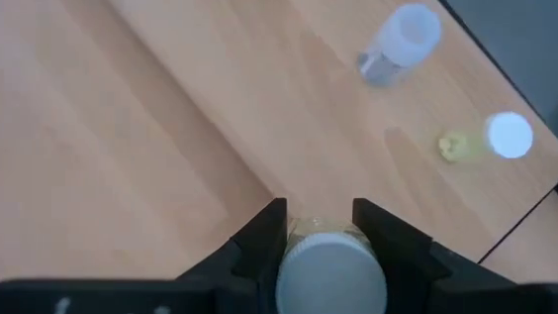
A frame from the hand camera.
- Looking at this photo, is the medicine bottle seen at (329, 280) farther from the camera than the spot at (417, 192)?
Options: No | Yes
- No
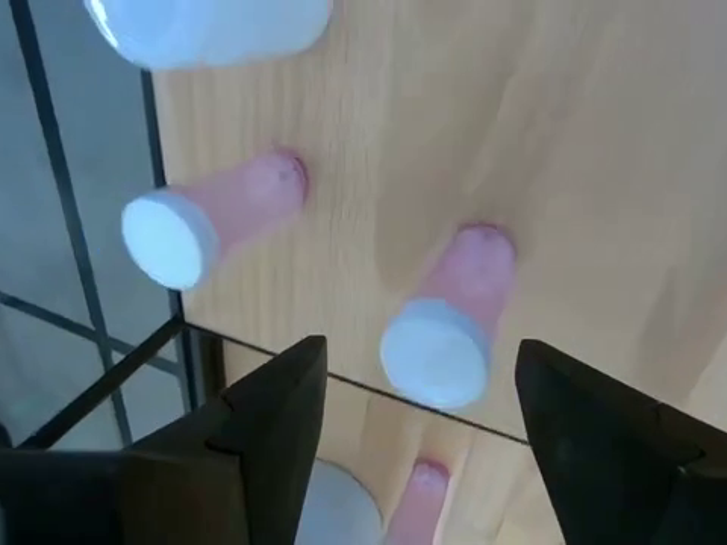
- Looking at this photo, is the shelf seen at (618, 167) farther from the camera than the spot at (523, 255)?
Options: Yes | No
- No
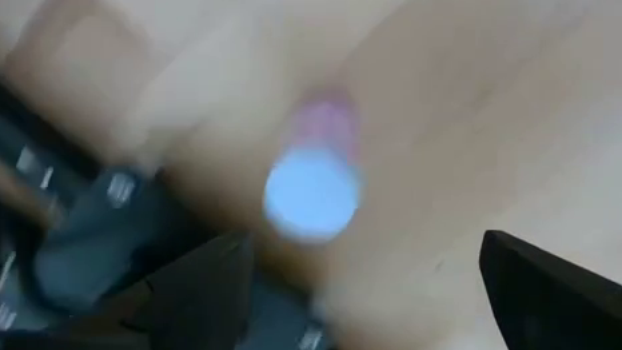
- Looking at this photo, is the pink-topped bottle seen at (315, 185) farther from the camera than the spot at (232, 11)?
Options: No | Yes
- No
